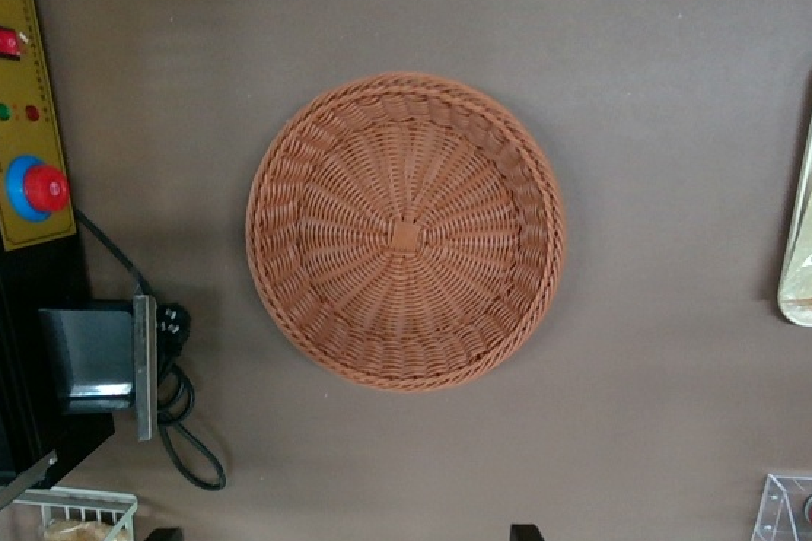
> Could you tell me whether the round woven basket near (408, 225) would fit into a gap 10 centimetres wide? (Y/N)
N
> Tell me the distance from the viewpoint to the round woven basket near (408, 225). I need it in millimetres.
I'd say 547 millimetres.
